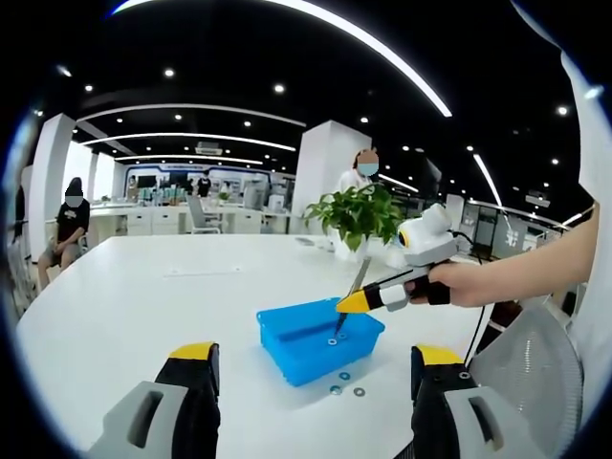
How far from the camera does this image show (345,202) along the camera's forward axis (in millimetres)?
754

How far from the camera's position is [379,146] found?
144.78 inches

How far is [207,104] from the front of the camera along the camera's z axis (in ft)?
8.089

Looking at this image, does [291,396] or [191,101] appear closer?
[291,396]

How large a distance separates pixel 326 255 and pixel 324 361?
2.184 ft

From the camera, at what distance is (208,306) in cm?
36.4

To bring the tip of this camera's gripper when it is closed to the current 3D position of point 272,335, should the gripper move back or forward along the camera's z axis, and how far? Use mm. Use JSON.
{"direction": "forward", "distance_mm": 128}

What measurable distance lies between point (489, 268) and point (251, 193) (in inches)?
135.47

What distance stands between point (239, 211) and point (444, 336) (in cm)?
268.8

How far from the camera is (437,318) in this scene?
1.376ft

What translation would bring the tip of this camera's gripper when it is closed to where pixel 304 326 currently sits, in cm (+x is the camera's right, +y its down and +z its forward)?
(-2.6, 7.8, 22.5)

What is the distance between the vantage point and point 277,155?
15.882ft

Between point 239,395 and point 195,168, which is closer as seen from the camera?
point 239,395

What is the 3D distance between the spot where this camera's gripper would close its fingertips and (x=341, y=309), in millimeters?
157

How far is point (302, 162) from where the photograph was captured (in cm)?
351.3

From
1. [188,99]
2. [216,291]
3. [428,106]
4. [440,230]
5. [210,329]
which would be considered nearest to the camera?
[440,230]

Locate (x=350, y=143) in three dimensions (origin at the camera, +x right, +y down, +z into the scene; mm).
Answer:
(562, -1803, 3072)

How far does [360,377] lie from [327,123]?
3510 millimetres

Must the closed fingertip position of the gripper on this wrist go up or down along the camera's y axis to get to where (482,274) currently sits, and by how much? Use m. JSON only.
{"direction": "up", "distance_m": 0.027}

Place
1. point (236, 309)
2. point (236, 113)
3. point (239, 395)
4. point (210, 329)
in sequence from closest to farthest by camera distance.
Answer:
point (239, 395)
point (210, 329)
point (236, 309)
point (236, 113)

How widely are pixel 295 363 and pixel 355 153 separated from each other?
11.546ft

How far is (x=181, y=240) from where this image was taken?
2.643ft

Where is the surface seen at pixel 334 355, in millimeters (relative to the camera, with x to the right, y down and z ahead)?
(22, 137, 237)

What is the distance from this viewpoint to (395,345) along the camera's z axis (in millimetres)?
320

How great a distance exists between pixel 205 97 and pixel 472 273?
3818mm

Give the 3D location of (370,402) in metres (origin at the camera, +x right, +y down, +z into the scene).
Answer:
(0.068, 0.194, 0.197)

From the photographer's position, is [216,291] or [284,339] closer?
[284,339]
